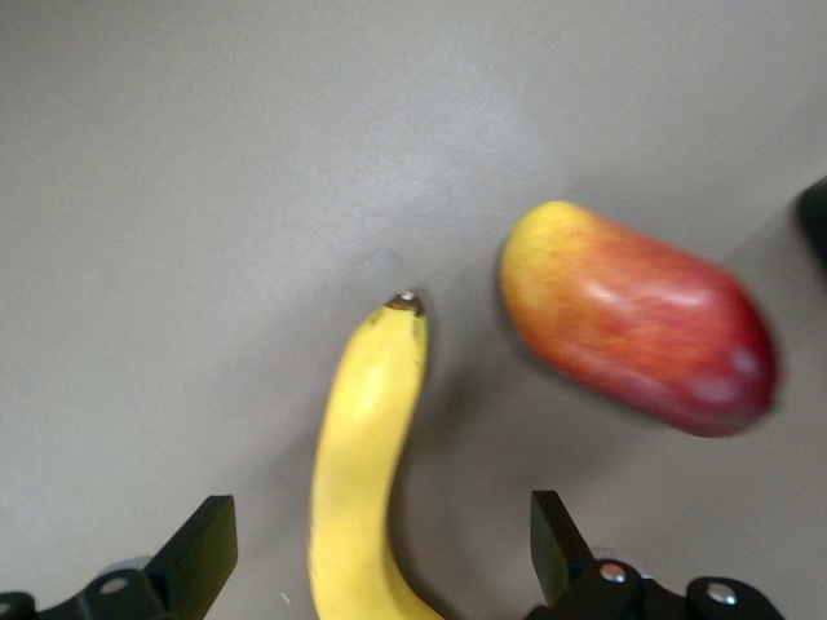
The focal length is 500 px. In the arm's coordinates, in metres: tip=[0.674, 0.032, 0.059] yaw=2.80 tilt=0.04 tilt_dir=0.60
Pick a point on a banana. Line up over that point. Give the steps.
Banana: pixel (370, 444)
Spot straight below the gripper: (394, 459)
Offset right in the image ≈ -0.009 m
Offset up in the image ≈ 0.007 m
Image right, in the arm's axes = (cos(yaw), sin(yaw)) = (cos(2.80), sin(2.80)) = (-0.942, 0.335)
Image up, in the arm's axes = (-sin(yaw), cos(yaw)) = (-0.335, -0.942)
Move = offset right · image right + offset up · image up = -0.009 · (-0.942, 0.335) + 0.007 · (-0.335, -0.942) = (0.006, -0.010) m
Target = tip + move = (0.674, 0.032) + (0.006, -0.010) = (0.680, 0.022) m
Length of the move = √(0.006² + (-0.010)²) = 0.012 m
Lined up already (within 0.02 m)? 0.012 < 0.02, so yes
